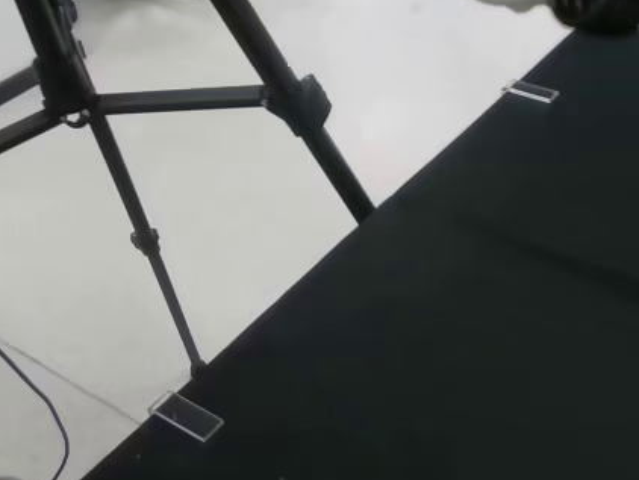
camera to the tripod at (127, 99) distance pls
[inches] Roughly is fine. Say it as you would aloud.
Twenty-nine inches
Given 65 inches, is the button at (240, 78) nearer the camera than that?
Not visible
How far does the camera sit from point (462, 61) in inches? Roughly is fine. Say it as you would aloud.
Ninety-two inches
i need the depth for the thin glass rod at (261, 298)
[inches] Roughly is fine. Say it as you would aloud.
Can't see any thin glass rod
